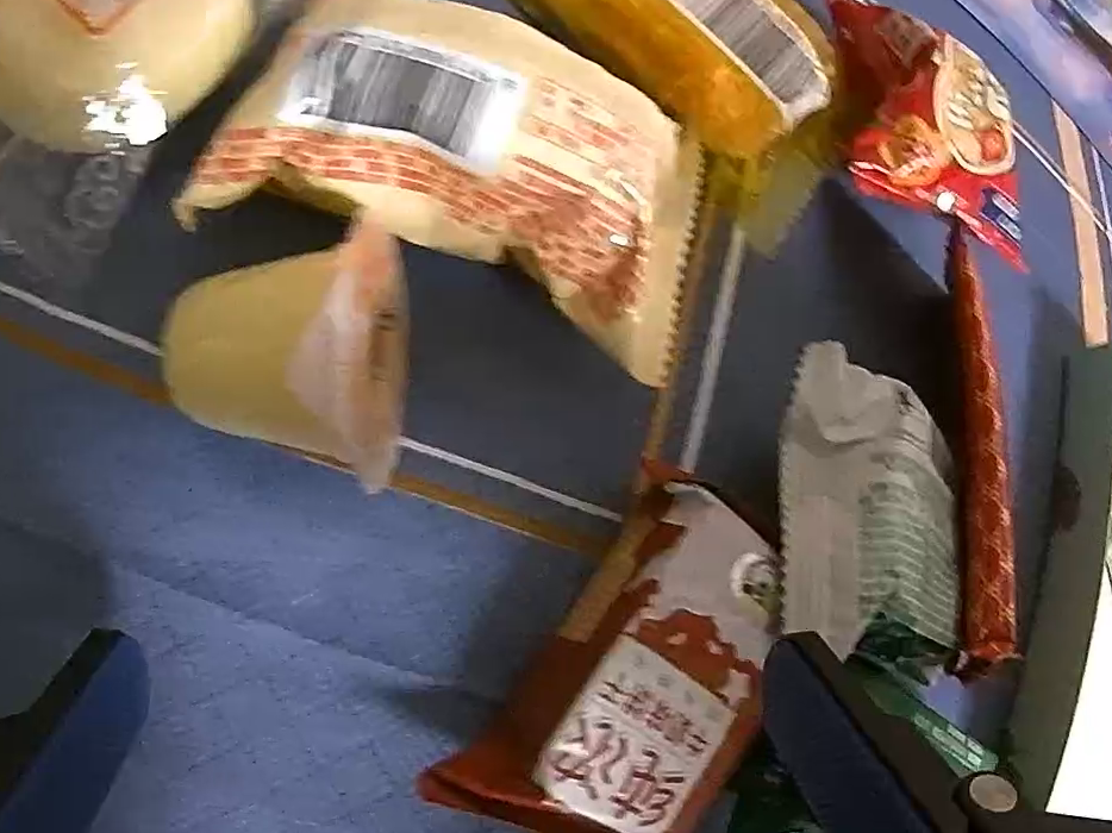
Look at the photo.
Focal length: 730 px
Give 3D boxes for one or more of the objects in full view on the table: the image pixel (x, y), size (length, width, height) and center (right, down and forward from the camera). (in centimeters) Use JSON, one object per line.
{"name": "beige snack package", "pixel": [306, 354], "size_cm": [4.3, 3.8, 4.3], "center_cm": [-4.4, -1.2, 11.5]}

